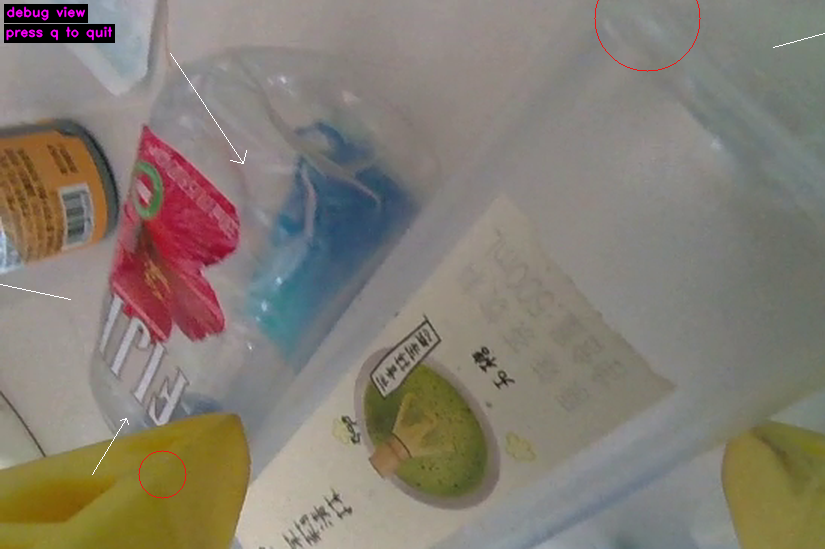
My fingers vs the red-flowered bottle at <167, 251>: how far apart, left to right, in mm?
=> Left: 69 millimetres
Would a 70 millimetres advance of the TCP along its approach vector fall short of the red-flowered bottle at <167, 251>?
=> No
